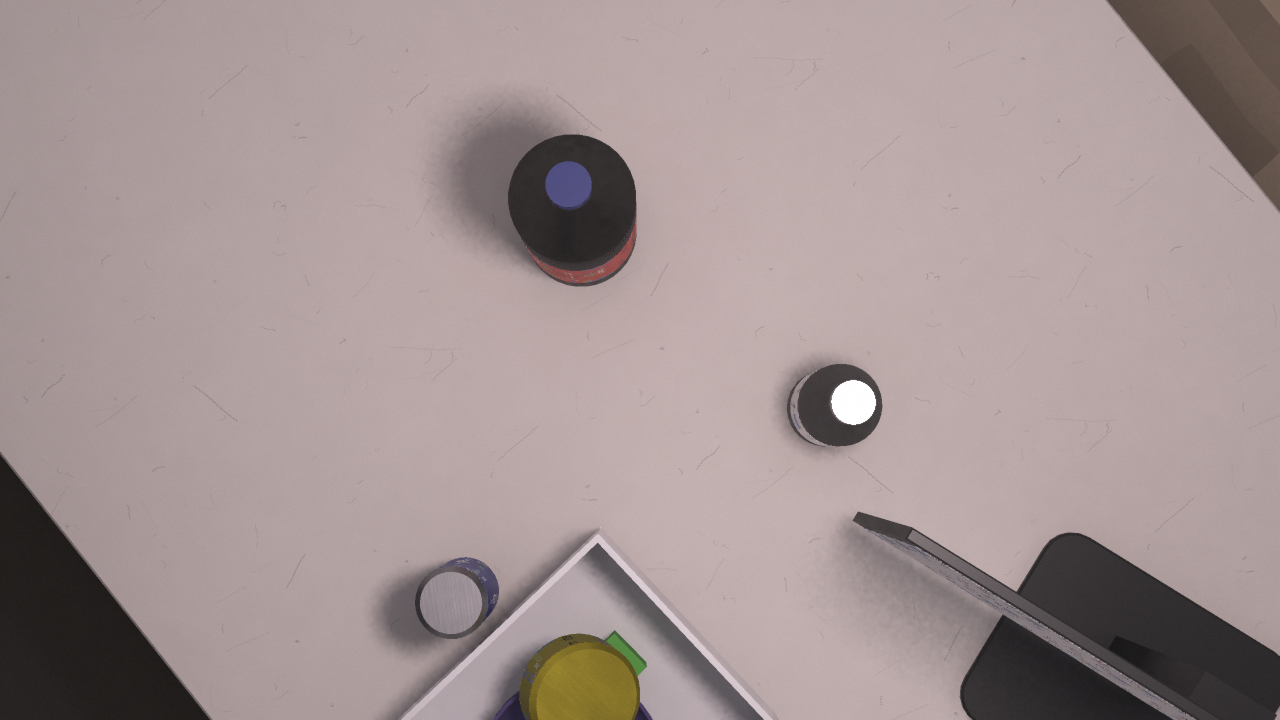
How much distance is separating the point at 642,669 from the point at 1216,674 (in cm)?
44.9

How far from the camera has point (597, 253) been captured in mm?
1494

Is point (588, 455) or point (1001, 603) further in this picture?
point (588, 455)

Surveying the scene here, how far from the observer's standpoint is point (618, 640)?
168.0cm

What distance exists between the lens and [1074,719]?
5.598ft

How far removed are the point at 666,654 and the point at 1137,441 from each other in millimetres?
407

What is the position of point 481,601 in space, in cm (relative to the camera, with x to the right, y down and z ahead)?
(-11.5, 17.5, 158.6)

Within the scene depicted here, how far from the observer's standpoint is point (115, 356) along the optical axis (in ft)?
5.67

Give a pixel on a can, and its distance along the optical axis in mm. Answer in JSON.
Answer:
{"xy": [456, 597], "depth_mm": 1586}

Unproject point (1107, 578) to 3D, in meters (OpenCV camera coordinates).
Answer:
(0.365, 0.171, 1.711)

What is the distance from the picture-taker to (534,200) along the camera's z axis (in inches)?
57.59

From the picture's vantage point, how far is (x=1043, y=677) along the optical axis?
1.71 metres

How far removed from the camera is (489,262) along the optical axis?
5.677 feet

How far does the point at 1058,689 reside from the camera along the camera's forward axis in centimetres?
170.7

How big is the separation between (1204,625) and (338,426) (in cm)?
69.6

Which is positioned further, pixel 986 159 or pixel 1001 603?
pixel 986 159

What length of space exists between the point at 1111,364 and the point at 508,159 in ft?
1.65
